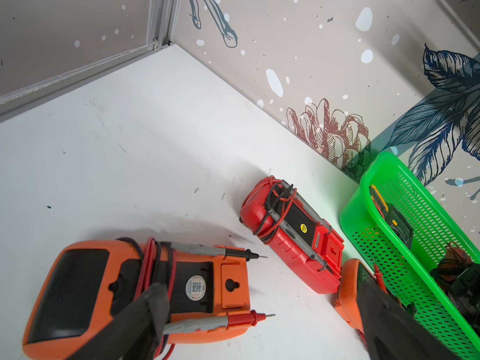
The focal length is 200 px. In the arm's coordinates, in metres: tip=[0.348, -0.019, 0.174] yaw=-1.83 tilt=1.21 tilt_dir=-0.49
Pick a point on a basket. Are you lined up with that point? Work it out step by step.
Basket: at (404, 266)
Going straight down, the gripper lands at: (195, 316)
Offset right in the image ~ 0.318 m
Offset up in the image ~ 0.076 m
Image right, in the arm's axes = (cos(yaw), sin(yaw)) = (cos(-1.83), sin(-1.83)) = (-0.256, -0.967)
Image up, in the arm's axes = (-sin(yaw), cos(yaw)) = (0.967, -0.256)
Move = offset right * image right + offset up * image up = 0.318 * (-0.256, -0.967) + 0.076 * (0.967, -0.256) = (-0.008, -0.327) m
Goal = tip + move = (0.348, -0.019) + (-0.008, -0.327) = (0.340, -0.346) m
Distance to move = sqrt((-0.008)**2 + (-0.327)**2) = 0.327 m
Lined up (within 0.02 m)? 0.327 >= 0.02, so no
